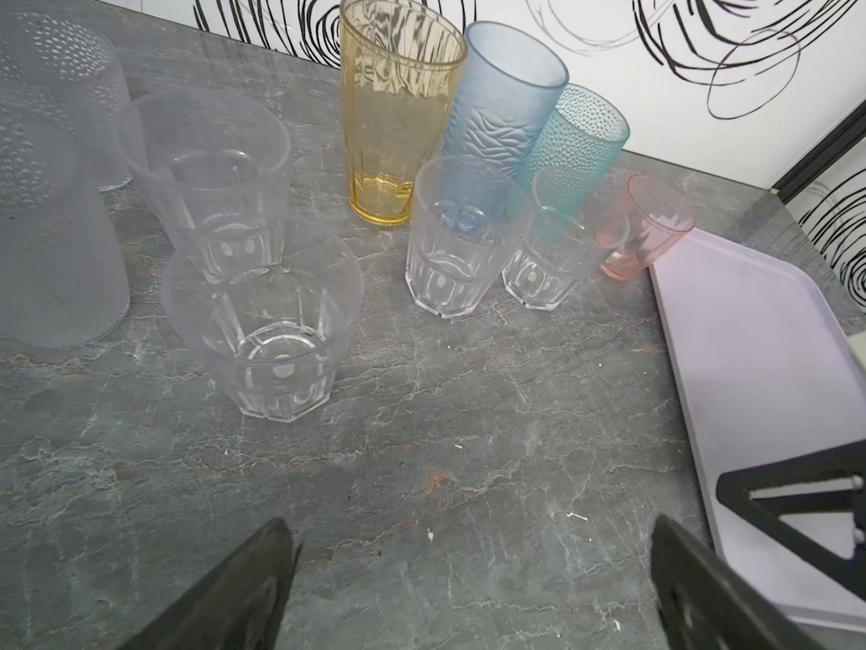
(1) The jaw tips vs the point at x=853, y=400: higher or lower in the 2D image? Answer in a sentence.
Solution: In the 2D image, the jaw tips appear lower than the point at x=853, y=400.
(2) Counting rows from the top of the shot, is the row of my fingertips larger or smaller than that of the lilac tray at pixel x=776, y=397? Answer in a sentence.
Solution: The row number is larger for the fingertips.
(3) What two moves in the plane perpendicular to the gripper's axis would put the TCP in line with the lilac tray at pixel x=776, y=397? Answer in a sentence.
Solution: To line the gripper up with the lilac tray at pixel x=776, y=397 in its own frame, it should move 309 millimetres to the right and 155 millimetres down.
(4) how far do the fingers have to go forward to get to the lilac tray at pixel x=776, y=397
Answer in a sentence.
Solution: In the pointing direction, the distance still to close between the jaws and the lilac tray at pixel x=776, y=397 is 247 millimetres.
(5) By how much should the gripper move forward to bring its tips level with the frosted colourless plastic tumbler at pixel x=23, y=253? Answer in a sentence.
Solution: The axial distance from the jaws to the frosted colourless plastic tumbler at pixel x=23, y=253 is 99 millimetres.
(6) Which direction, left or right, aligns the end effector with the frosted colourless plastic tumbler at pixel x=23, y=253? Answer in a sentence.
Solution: The frosted colourless plastic tumbler at pixel x=23, y=253 is positioned to the gripper's left.
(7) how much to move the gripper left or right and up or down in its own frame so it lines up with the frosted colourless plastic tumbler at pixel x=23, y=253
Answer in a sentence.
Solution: In the gripper frame, pointing the fingers straight at the frosted colourless plastic tumbler at pixel x=23, y=253 calls for a shift of 190 millimetres to the left and 36 millimetres up.
